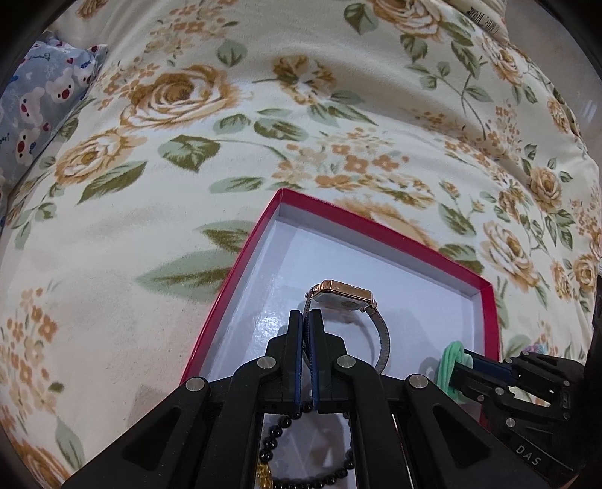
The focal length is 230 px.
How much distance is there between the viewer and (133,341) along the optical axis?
0.113 metres

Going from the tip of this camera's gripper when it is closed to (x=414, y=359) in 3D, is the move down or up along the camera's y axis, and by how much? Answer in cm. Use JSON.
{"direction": "down", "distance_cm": 3.9}

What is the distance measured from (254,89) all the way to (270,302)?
0.302 m

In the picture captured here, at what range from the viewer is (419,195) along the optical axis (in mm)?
251

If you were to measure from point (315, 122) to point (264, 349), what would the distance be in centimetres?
28.8

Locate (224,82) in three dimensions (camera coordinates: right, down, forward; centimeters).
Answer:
(-11.8, -25.4, 25.1)

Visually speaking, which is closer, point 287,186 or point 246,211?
point 246,211

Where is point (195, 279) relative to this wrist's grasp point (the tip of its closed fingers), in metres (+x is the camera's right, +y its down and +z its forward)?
(-0.071, -0.021, 0.008)

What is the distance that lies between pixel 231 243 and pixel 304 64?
0.297 meters

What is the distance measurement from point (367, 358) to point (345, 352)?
0.200 ft

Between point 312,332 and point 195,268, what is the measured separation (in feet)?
0.298

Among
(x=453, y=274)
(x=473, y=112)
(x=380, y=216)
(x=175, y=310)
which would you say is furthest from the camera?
(x=473, y=112)

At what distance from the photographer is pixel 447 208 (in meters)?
0.250

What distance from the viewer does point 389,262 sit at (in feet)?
0.590

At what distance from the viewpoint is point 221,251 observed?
15.1cm

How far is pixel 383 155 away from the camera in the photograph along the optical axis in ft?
0.900

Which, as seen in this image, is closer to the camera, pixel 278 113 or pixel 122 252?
pixel 122 252

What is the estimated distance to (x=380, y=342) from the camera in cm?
13.6

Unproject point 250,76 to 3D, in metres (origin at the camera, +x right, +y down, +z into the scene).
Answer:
(-0.081, -0.265, 0.257)

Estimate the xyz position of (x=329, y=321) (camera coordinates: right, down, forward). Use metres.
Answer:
(0.016, 0.041, 0.144)

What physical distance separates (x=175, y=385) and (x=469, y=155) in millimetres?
543

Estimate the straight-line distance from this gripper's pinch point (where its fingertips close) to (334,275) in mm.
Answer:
45

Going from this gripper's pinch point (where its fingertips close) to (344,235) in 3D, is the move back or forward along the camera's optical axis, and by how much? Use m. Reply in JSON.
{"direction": "forward", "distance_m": 0.044}

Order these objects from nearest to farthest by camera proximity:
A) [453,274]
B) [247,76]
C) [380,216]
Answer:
[453,274], [380,216], [247,76]

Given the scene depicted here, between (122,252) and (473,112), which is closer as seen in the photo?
(122,252)

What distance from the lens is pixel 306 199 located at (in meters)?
0.161

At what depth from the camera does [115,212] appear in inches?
6.41
